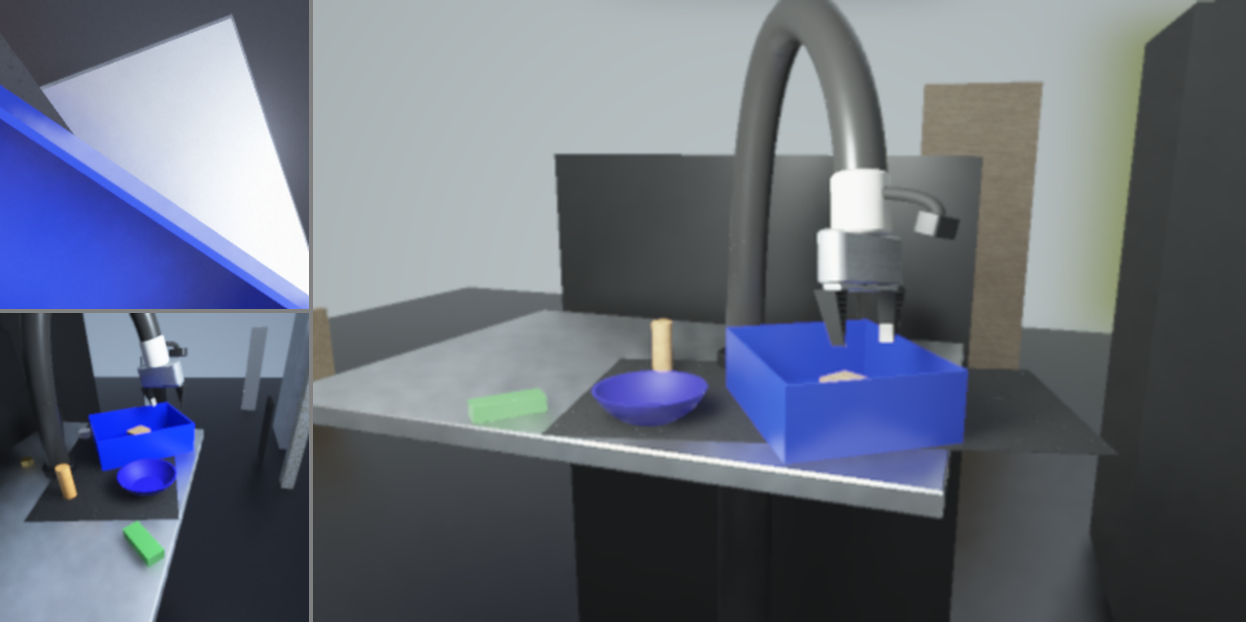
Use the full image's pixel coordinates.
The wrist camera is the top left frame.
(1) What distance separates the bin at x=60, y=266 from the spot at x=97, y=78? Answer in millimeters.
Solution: 102 millimeters
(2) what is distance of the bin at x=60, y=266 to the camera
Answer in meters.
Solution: 0.233 meters
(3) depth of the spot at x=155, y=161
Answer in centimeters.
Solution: 23.9 centimeters
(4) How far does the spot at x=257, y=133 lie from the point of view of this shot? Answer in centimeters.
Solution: 24.3 centimeters
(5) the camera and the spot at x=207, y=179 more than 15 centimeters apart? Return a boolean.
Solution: true
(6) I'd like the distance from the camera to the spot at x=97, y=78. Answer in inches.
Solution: 9.2 inches
